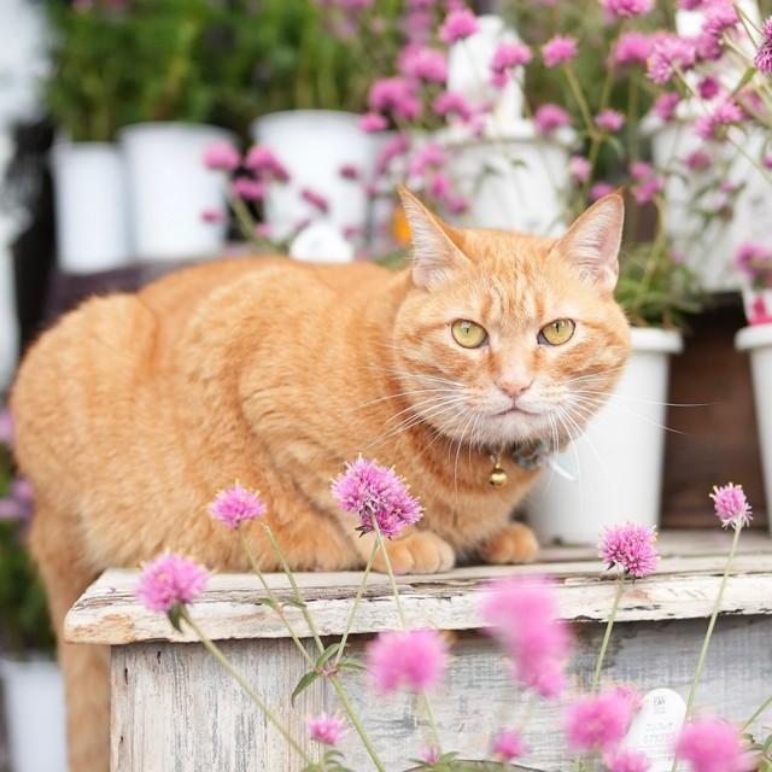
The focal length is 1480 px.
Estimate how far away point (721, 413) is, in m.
0.99
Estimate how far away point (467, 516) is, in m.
0.80
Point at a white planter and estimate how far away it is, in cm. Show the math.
Position in the image: (612, 454)
Endpoints: (566, 541), (677, 333)
Size in pixels = √((677 - 566)² + (541 - 333)²) = 236 px
Physical size ≈ 14.3 cm
Depth = focal length × physical size / size in pixels = 1480 × 14.3 / 236 = 89.7 cm
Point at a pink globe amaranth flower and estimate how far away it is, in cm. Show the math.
Position in the image: (528, 631)
Endpoints: (506, 579), (556, 695)
Size in pixels = √((556 - 506)² + (695 - 579)²) = 126 px
Physical size ≈ 4.1 cm
Depth = focal length × physical size / size in pixels = 1480 × 4.1 / 126 = 48.2 cm
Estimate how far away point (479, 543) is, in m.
0.83
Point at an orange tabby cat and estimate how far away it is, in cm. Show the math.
Position in the image: (306, 405)
Endpoints: (36, 502), (615, 304)
Size in pixels = √((615 - 36)² + (502 - 304)²) = 612 px
Physical size ≈ 33.7 cm
Depth = focal length × physical size / size in pixels = 1480 × 33.7 / 612 = 81.5 cm
